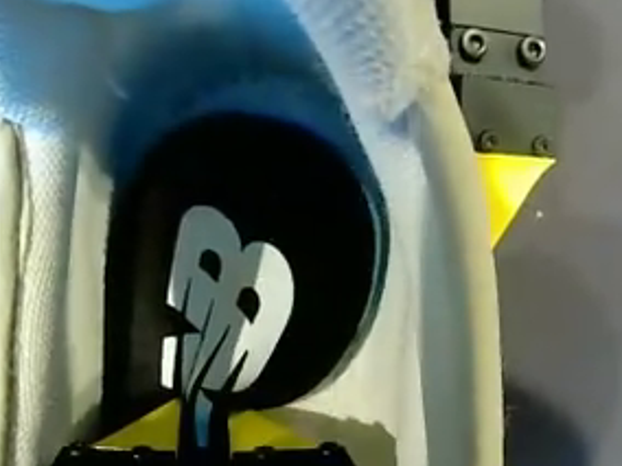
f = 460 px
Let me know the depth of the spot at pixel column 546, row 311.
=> 5.2 inches
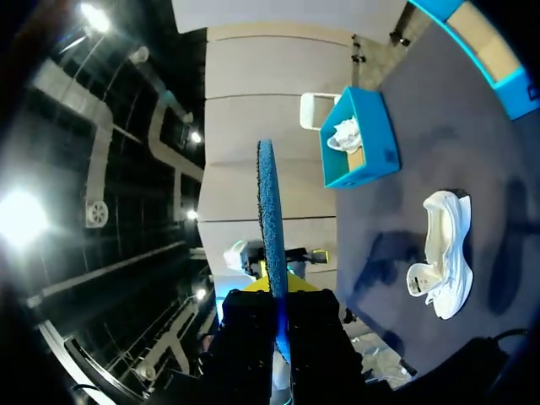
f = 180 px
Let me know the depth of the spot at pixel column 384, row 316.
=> 19.7 inches
